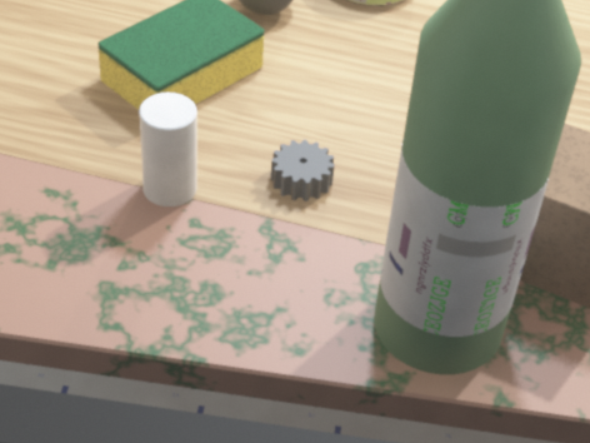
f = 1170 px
Q1. quick check: the gear at <303, 170> or the bottle at <476, 153> closer to cam?
A1. The bottle

Q2. What's the distance to the surface at <416, 358> from the camera position?
A2. 760 mm

Q3. Tell me the distance from the camera to the surface at <503, 320>.
A3. 752 mm

Q4. From where this photo was taken, how far away is the cylinder at <169, 149>?
A4. 816 mm

Q5. Measure the surface at <574, 297> to the cylinder at <169, 149>, straight line.
A5. 299 mm

